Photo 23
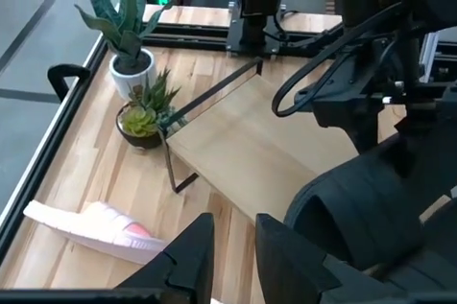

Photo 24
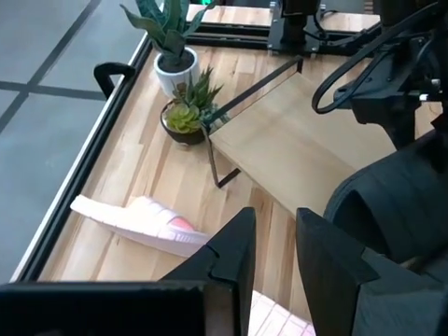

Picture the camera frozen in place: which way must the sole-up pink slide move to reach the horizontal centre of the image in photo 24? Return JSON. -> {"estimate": "right"}
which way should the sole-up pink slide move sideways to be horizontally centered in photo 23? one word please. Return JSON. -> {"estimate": "right"}
